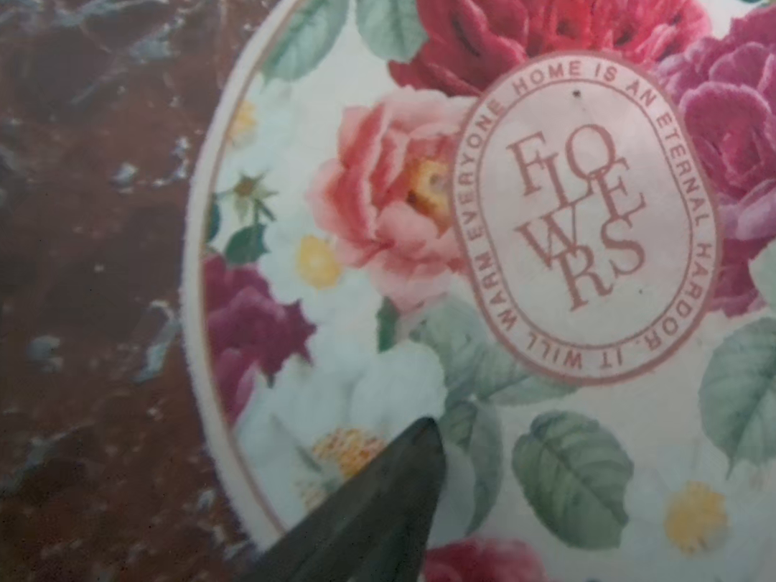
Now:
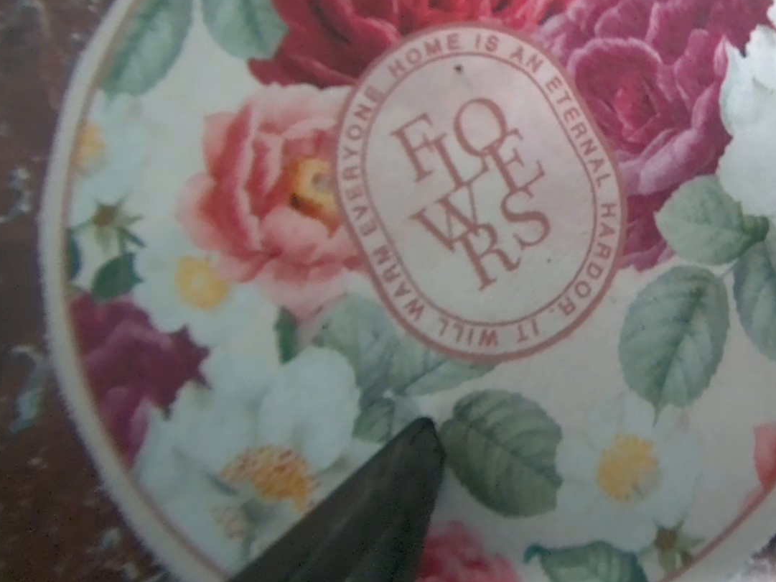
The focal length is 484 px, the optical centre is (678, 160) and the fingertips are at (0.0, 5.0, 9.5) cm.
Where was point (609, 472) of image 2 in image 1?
[676, 519]
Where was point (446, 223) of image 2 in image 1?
[547, 240]
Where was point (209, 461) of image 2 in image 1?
[302, 435]
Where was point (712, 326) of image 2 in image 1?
out of view
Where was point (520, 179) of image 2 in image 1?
[621, 207]
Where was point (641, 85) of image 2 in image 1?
[748, 131]
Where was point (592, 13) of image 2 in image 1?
[708, 56]
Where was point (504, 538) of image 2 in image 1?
[564, 568]
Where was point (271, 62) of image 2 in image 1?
[409, 67]
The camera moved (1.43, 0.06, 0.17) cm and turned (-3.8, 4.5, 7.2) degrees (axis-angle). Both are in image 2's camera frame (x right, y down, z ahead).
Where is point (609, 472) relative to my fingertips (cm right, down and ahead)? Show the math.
Match in image 1: (676, 519)
Lens distortion: small
With the camera's turn undone = (676, 519) rotated by (3.8, -4.5, -7.2) degrees = (680, 471)
Parallax in x = 680 - 609 = 71 px
Pixels from centre = 680 - 678 = 2 px
Depth = (focal length * move right - pixels from centre * move ahead) / parallax = (484 * 1.43 - 2 * 0.17) / 71 = (692.12 - 0.34) / 71 = 691.78 / 71 = 9.7 cm
Right of the camera ≈ -1.4 cm
Down from the camera ≈ 5.9 cm
Offset = (right, down, depth) - fingertips = (-1.4, 5.9, 9.7) - (0.0, 5.0, 9.5) = (-1.4, 0.9, 0.2) cm
Would closing now pinch that exact spot? yes
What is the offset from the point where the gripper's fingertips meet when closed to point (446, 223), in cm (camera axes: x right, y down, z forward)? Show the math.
Match in image 1: (547, 240)
Lens distortion: small
With the camera's turn undone = (547, 240) rotated by (3.8, -4.5, -7.2) degrees = (516, 227)
Parallax in x = 516 - 446 = 70 px
Pixels from centre = 516 - 678 = -162 px
Depth = (focal length * move right - pixels from centre * move ahead) / parallax = (484 * 1.43 - (-162) * 0.17) / 70 = (692.12 - (-27.54)) / 70 = 719.66 / 70 = 10.3 cm
Right of the camera = (x - centre x) * depth / focal length = (446 - 678) * 10.3 / 484 = -4.9 cm
Down from the camera = (y - centre y) * depth / focal length = (223 - 160) * 10.3 / 484 = 1.3 cm
Offset = (right, down, depth) - fingertips = (-4.9, 1.3, 10.3) - (0.0, 5.0, 9.5) = (-4.9, -3.7, 0.8) cm
Would closing now pinch that exact spot? no
